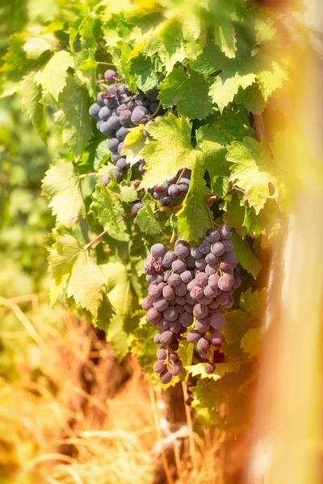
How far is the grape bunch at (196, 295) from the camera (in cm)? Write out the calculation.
Edge pixels: (210, 229), (210, 374)
Real span ≈ 14.0 cm
Span in pixels = 374 - 229 = 145 px
Focal length ≈ 1500 px
Distance from the camera = focal length * real span / span in pixels = 1500 * 14.0 / 145 = 144.8 cm
